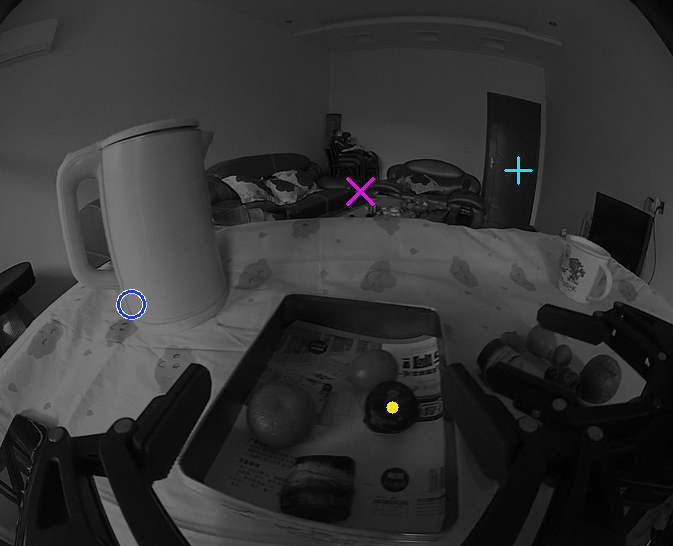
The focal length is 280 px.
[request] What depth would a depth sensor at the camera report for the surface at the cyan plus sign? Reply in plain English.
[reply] Its depth is about 333.9cm.
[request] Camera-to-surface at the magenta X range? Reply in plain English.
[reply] That's 359.0cm.
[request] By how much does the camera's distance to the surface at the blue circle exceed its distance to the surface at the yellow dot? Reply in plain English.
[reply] Around 8.4cm deeper.
